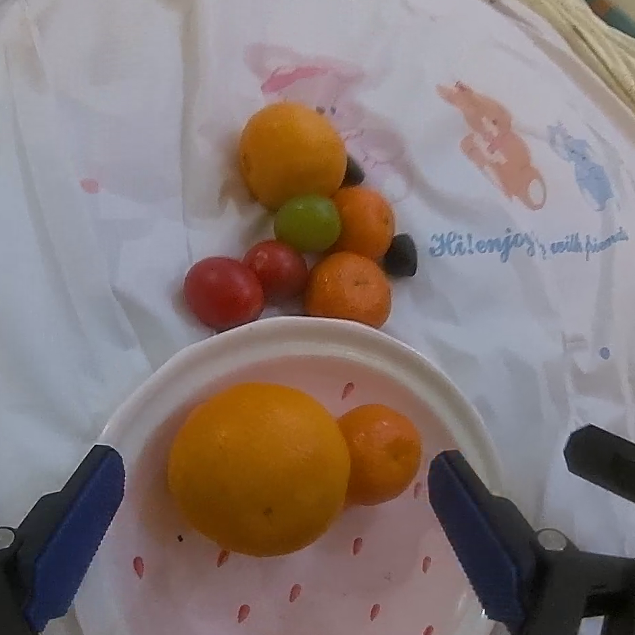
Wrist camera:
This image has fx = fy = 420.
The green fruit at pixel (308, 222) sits 7 inches from the camera.
